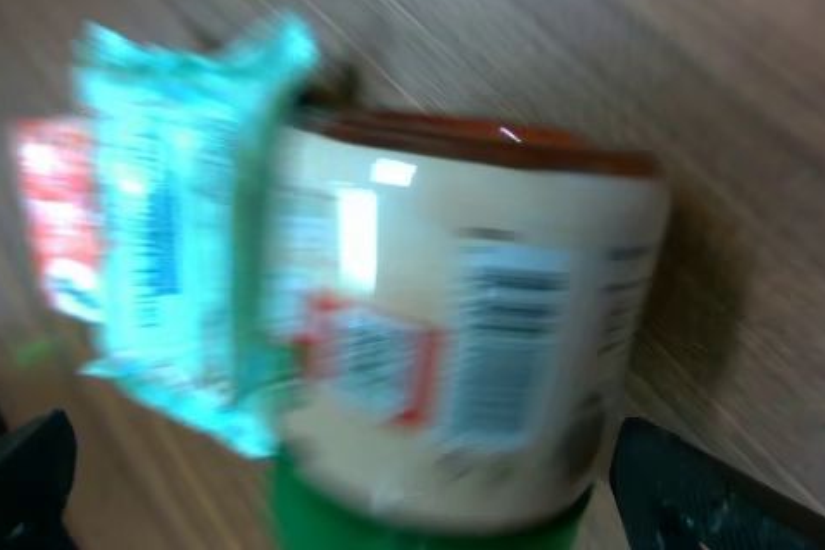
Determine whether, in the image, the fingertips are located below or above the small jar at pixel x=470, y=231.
below
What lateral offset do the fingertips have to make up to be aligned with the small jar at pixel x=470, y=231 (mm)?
19 to the right
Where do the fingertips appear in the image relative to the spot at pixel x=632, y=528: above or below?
above
